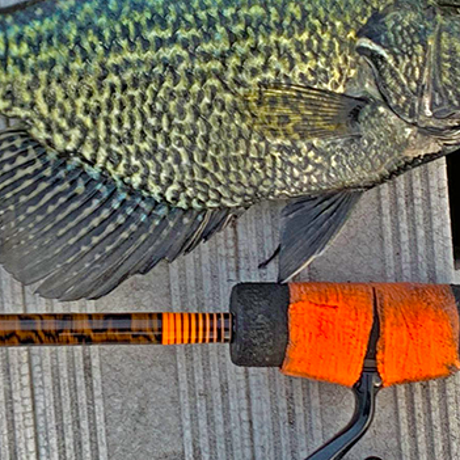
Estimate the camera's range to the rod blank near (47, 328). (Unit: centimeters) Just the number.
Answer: 42.7
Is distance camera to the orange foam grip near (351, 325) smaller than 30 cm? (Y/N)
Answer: N
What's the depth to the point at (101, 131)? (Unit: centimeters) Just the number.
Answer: 43.0
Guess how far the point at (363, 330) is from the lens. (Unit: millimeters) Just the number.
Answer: 426
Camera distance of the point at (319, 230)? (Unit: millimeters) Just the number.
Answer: 446
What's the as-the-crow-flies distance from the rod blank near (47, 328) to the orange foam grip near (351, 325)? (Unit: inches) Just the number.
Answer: 4.3
